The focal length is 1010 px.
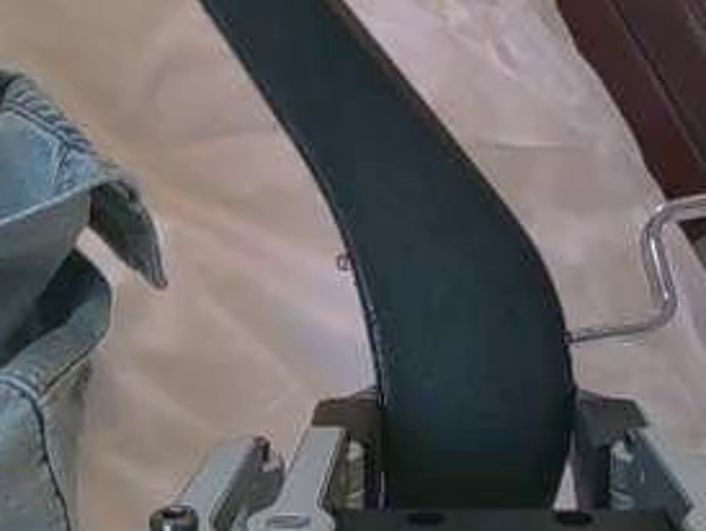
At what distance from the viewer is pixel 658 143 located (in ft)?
9.67

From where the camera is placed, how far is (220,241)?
61.4 cm

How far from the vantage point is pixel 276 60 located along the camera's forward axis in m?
0.19

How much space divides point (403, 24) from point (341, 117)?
0.83 meters

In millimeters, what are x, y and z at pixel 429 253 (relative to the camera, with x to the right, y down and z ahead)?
(14, -2, 189)

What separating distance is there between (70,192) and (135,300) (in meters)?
0.20

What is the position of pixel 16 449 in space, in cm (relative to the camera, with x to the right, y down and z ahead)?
(-10.3, 5.6, 32.2)

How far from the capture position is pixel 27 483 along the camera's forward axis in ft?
1.07

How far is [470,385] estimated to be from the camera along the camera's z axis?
0.19m

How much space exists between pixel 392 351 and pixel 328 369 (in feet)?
1.40

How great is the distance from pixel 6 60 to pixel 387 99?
1.334ft

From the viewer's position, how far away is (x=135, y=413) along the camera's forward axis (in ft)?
1.60

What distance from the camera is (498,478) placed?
7.41 inches

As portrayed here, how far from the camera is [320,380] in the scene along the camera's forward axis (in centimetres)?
60.6

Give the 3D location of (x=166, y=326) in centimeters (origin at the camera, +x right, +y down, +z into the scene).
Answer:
(-9.6, 3.1, 53.7)

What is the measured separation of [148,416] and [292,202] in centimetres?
21.5

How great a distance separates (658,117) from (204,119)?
8.313 feet

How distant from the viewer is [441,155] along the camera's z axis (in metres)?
0.19
